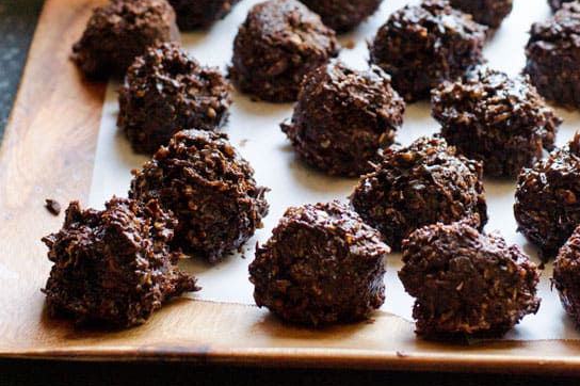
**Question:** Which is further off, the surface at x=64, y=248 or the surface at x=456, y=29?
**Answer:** the surface at x=456, y=29

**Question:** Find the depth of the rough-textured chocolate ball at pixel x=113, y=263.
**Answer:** 21.9 inches

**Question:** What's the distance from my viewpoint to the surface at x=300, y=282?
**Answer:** 21.9 inches

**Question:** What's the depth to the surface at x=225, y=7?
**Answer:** 28.1 inches

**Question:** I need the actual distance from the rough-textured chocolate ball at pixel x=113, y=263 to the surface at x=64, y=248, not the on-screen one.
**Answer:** 0.7 inches

